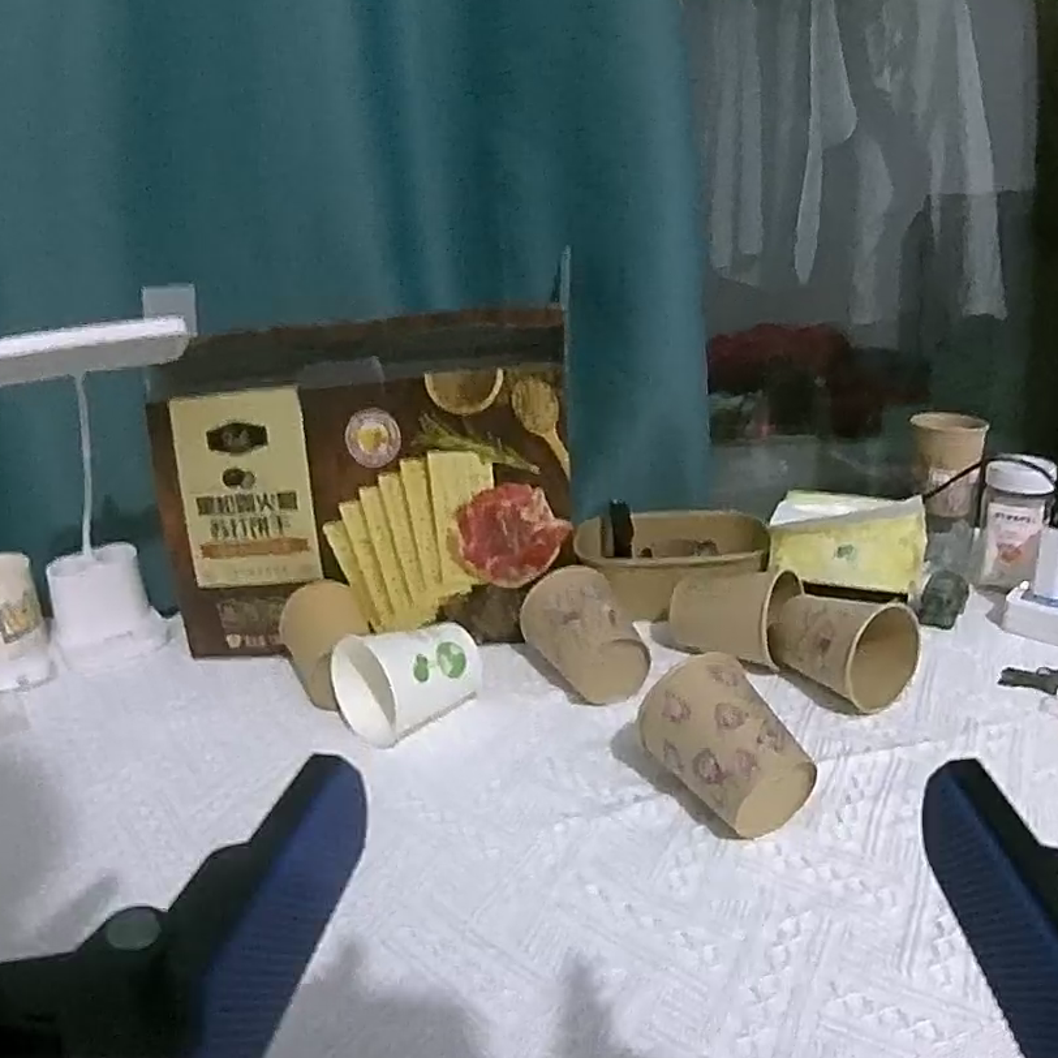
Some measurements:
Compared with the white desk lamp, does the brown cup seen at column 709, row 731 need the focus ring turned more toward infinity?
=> no
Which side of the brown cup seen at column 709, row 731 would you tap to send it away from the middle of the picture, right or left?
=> left
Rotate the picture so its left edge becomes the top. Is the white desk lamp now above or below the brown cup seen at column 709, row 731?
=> above
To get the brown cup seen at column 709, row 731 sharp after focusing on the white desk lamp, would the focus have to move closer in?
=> yes
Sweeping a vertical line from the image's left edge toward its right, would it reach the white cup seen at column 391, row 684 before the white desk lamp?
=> no
